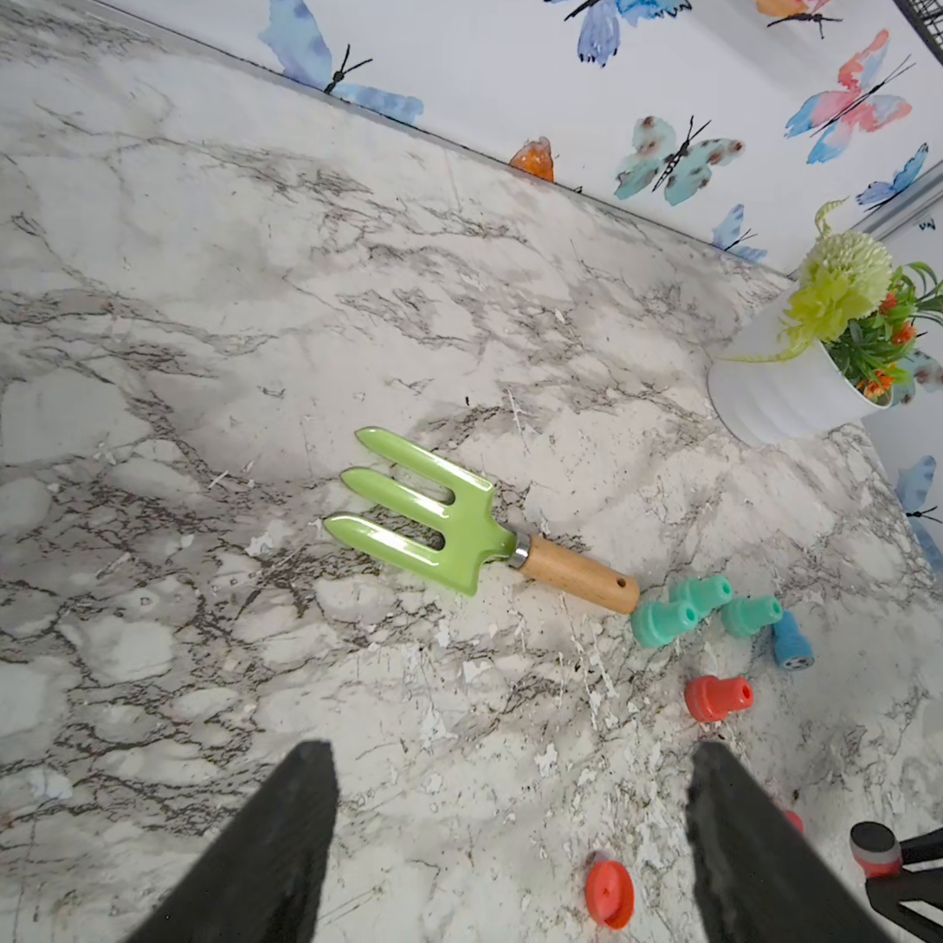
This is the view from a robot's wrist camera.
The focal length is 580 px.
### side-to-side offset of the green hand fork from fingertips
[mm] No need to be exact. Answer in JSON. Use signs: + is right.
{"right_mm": -16}

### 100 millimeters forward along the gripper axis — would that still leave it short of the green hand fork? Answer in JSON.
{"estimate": true}

